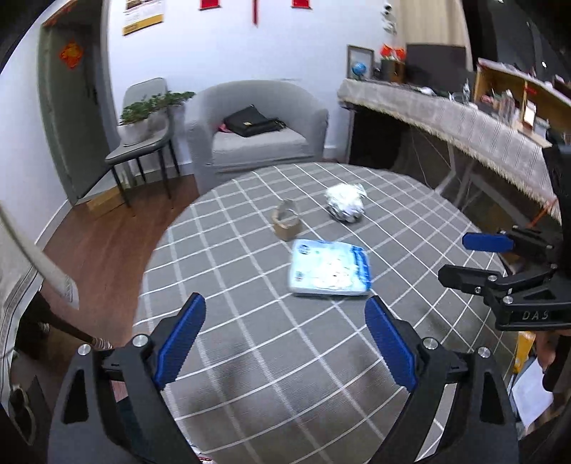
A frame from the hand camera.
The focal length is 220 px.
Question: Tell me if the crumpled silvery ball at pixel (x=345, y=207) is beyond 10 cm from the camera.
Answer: Yes.

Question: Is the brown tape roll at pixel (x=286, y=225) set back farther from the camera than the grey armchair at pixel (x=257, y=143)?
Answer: No.

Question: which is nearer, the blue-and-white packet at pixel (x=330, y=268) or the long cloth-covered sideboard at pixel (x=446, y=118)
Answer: blue-and-white packet

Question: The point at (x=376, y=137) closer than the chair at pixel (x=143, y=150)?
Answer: No.

